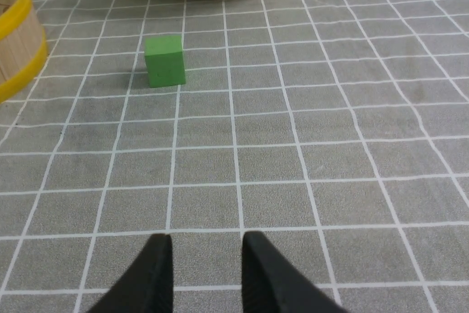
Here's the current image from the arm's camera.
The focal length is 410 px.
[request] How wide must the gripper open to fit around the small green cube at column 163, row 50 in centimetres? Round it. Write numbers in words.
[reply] three centimetres
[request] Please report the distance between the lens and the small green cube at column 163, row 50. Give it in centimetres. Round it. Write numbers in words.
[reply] thirty-seven centimetres
